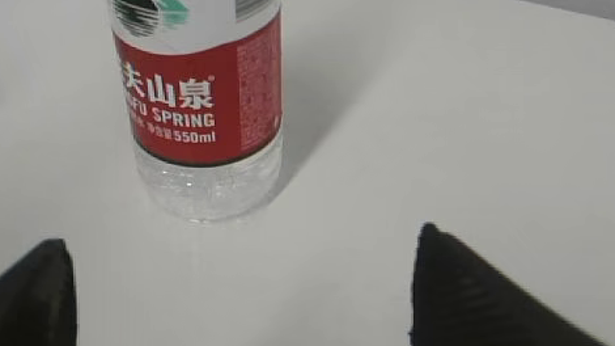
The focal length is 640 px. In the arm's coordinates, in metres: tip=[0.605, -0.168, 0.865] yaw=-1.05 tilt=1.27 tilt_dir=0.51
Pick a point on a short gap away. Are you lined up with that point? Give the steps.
Short gap away: pixel (240, 296)
Spot straight below the gripper: below the picture
Gap right in the picture ≈ 0.002 m
Gap up in the picture ≈ 0.072 m
Picture right, in the arm's axes = (cos(yaw), sin(yaw)) = (cos(-1.05), sin(-1.05)) = (0.498, -0.867)
Picture up, in the arm's axes = (-sin(yaw), cos(yaw)) = (0.867, 0.498)
Move = gap right × picture right + gap up × picture up = 0.002 × (0.498, -0.867) + 0.072 × (0.867, 0.498) = (0.063, 0.034) m
Target = tip + move = (0.605, -0.168) + (0.063, 0.034) = (0.668, -0.134) m
Length of the move = √(0.063² + 0.034²) = 0.072 m
Lined up (within 0.02 m)? 0.072 ≥ 0.02, so no
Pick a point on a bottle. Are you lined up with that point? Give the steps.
Bottle: pixel (189, 49)
Spot straight below the gripper: below the picture
Gap right in the picture ≈ -0.016 m
Gap up in the picture ≈ 0.115 m
Picture right, in the arm's axes = (cos(yaw), sin(yaw)) = (cos(-1.05), sin(-1.05)) = (0.498, -0.867)
Picture up, in the arm's axes = (-sin(yaw), cos(yaw)) = (0.867, 0.498)
Move = gap right × picture right + gap up × picture up = -0.016 × (0.498, -0.867) + 0.115 × (0.867, 0.498) = (0.092, 0.071) m
Target = tip + move = (0.605, -0.168) + (0.092, 0.071) = (0.697, -0.097) m
Length of the move = √(0.092² + 0.071²) = 0.116 m
Lined up (within 0.02 m)? 0.116 ≥ 0.02, so no
